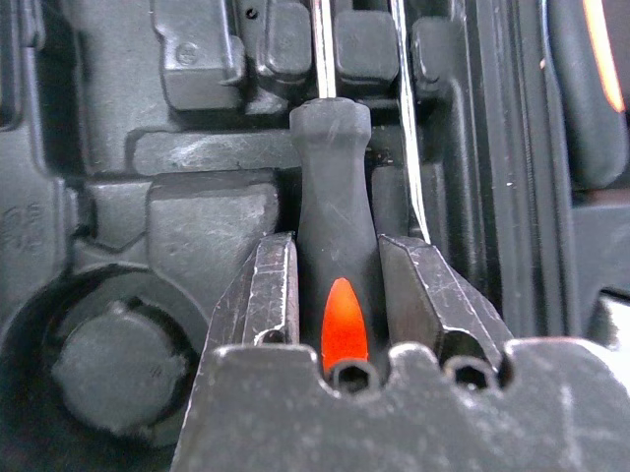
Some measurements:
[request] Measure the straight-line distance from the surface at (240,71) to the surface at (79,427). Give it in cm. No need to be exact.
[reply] Best guess: 10 centimeters.
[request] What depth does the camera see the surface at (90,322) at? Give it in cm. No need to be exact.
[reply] About 10 centimeters from the camera.
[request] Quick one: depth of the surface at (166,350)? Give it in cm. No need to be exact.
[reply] Roughly 10 centimeters.
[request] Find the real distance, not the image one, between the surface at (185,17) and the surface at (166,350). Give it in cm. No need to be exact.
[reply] 9 centimeters
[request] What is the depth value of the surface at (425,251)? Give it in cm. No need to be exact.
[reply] About 8 centimeters.
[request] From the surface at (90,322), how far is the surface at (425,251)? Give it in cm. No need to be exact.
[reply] Just about 9 centimeters.
